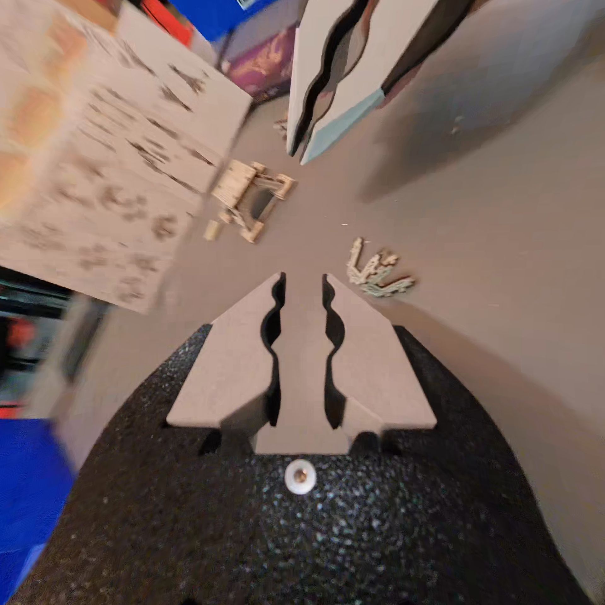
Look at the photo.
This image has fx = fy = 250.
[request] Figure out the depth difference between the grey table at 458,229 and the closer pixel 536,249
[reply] That's about 2.6 centimetres.
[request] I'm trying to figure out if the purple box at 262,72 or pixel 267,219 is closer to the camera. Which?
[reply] Pixel 267,219, by the look of it.
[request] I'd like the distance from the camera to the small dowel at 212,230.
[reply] 32.8 centimetres or so.
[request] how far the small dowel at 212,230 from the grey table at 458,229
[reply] I get 27.4 centimetres.
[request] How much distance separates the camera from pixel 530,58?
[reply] Somewhere near 18.4 centimetres.
